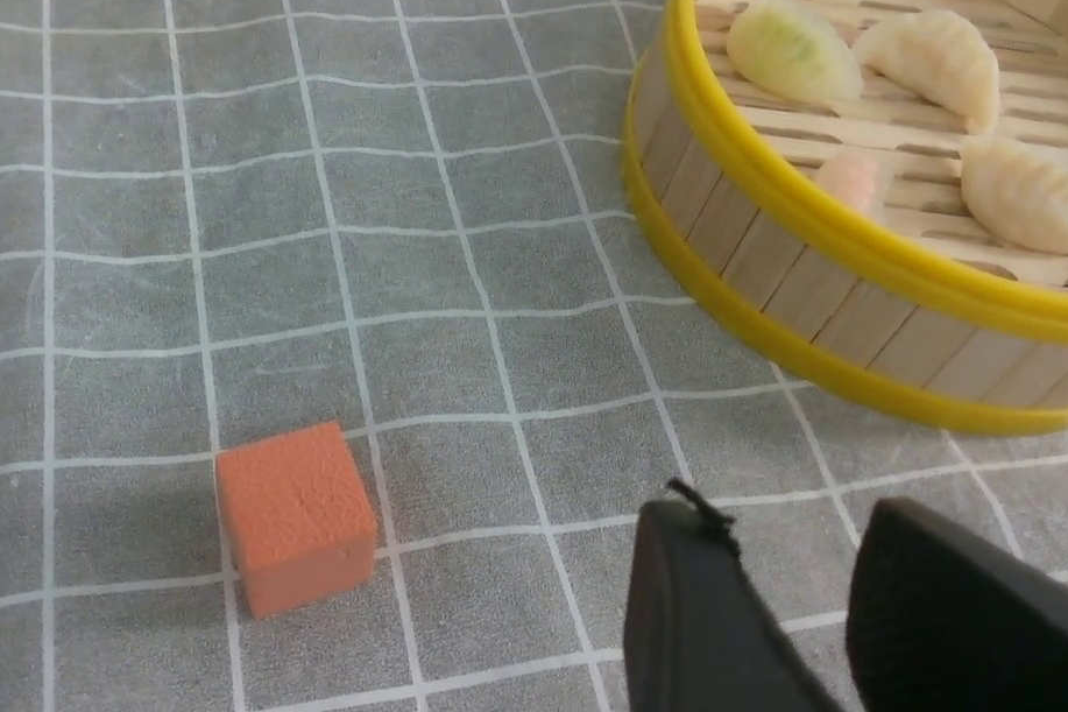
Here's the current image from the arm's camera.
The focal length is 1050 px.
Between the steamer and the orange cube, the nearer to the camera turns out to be the orange cube.
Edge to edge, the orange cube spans 3.8 centimetres.
